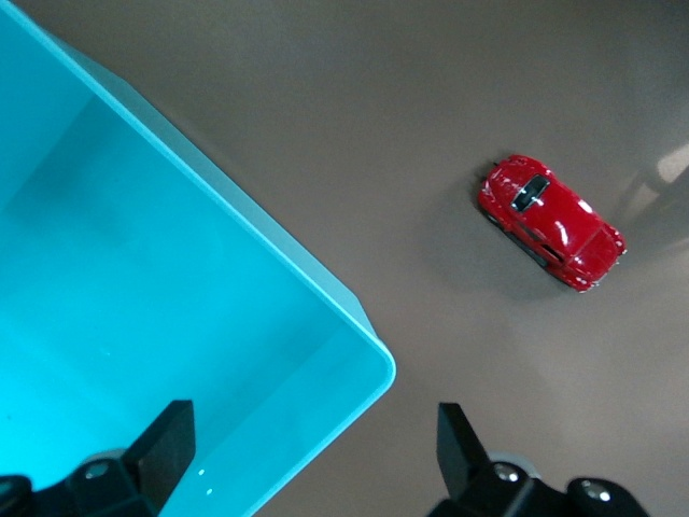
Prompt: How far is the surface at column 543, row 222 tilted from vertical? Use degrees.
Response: 76

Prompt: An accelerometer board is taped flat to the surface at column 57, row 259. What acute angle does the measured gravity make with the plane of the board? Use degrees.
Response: 90

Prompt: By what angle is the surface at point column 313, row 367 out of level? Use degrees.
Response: 86

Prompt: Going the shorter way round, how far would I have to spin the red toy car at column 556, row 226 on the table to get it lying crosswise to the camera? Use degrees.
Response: 39

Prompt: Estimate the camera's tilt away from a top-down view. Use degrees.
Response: 12

